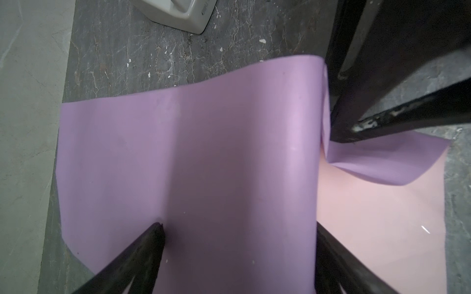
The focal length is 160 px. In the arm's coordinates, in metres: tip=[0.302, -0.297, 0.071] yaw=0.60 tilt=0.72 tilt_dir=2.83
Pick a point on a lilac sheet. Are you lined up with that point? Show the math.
Lilac sheet: at (135, 154)
Going straight down, the gripper lands at: (265, 205)
Gap right in the image ~ -0.061 m
Gap up in the image ~ 0.043 m
Image right, in the arm's axes = (cos(yaw), sin(yaw)) = (cos(0.60), sin(0.60)) = (0.825, 0.565)
Image up, in the arm's axes = (-sin(yaw), cos(yaw)) = (-0.565, 0.825)
Move = gap right * image right + gap up * image up = -0.061 * (0.825, 0.565) + 0.043 * (-0.565, 0.825) = (-0.075, 0.001) m
Target = tip + move = (0.302, -0.297) + (-0.075, 0.001) = (0.227, -0.296) m
Distance to move = sqrt((-0.075)**2 + 0.001**2) = 0.075 m
Lined up (within 0.02 m)? 0.075 >= 0.02, so no
